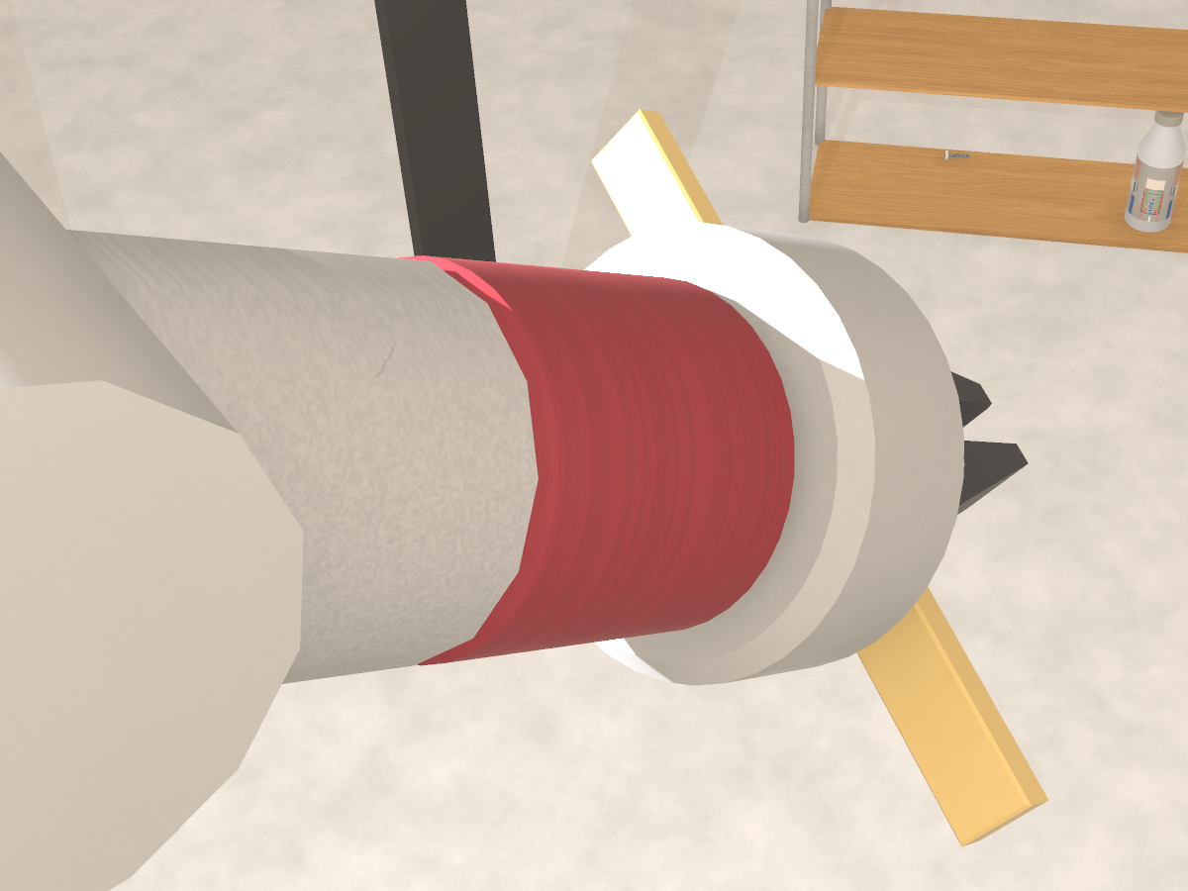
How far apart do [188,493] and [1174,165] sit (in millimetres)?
1975

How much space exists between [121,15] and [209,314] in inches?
97.88

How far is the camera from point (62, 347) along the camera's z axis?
134 millimetres

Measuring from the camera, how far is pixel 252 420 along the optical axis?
0.17 metres

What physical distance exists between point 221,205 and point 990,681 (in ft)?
3.67

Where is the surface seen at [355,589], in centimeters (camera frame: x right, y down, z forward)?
(-2.5, 1.5, 18.3)

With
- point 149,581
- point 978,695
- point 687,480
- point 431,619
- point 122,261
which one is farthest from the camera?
point 978,695

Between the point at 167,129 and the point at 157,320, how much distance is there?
7.294 feet

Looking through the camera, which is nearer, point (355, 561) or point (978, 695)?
point (355, 561)

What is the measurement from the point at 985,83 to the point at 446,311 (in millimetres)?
1834

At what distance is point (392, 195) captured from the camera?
216.6 centimetres

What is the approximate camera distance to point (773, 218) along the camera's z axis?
82.52 inches

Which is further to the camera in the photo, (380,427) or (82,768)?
(380,427)

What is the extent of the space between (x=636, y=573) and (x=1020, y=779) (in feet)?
0.23

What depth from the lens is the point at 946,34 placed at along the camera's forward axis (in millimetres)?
2009

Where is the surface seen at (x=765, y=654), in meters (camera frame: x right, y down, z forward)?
(0.024, 0.029, 0.243)

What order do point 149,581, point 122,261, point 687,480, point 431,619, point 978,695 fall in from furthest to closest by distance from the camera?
point 978,695, point 687,480, point 431,619, point 122,261, point 149,581

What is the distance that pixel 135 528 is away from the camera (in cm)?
14.2

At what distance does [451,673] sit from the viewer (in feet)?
5.37

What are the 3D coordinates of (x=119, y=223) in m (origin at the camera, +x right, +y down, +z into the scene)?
(-0.579, -0.271, 2.155)

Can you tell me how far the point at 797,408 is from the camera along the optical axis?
236mm

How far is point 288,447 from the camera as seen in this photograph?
17.2 cm
